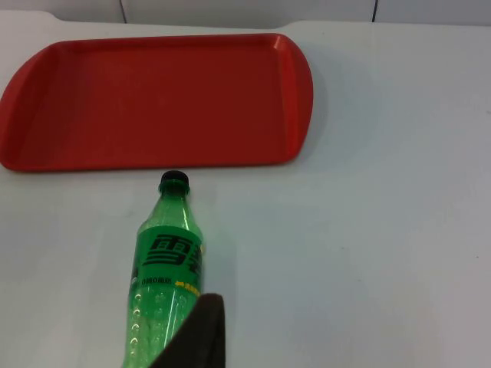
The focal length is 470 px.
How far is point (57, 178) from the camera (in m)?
0.537
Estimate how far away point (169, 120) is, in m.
0.589
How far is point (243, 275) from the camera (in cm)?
44.1
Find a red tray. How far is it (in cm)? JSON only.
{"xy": [189, 100], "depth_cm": 61.6}
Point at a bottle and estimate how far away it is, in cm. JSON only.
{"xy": [166, 275], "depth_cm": 37.8}
